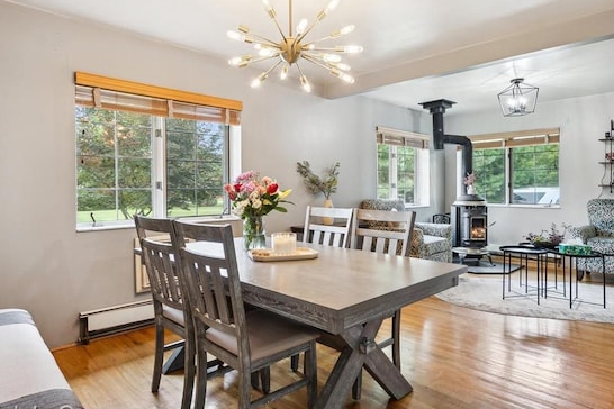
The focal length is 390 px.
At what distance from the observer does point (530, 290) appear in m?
4.42

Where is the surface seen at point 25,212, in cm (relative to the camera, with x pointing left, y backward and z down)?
(195, -259, 6)

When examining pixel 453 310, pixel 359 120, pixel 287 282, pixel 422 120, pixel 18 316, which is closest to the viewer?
pixel 287 282

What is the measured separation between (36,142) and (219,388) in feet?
6.84

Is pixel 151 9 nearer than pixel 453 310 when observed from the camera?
Yes

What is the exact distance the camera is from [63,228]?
2.76 m

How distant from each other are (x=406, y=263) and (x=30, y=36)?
2.90m

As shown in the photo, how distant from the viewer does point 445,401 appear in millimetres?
2167

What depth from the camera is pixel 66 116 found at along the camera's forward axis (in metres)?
2.76

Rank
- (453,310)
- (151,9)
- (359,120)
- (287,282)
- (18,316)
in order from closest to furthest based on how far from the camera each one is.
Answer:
(287,282) < (18,316) < (151,9) < (453,310) < (359,120)

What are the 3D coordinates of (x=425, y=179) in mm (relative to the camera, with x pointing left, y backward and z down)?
(-2052, -6844, -446)

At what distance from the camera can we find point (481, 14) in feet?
9.34

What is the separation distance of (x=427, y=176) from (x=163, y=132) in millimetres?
4826

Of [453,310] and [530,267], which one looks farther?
[530,267]

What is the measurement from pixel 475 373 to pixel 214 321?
174 cm

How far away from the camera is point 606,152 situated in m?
5.53

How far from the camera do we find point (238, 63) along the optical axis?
2285 mm

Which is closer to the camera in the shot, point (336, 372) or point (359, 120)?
point (336, 372)

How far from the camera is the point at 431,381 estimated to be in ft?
7.83

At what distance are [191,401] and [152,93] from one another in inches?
93.3

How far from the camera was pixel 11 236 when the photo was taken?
2.53 m

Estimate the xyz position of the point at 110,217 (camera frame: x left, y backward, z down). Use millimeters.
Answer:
(1631, -3142, 107)

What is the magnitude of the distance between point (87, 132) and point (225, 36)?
1367 millimetres
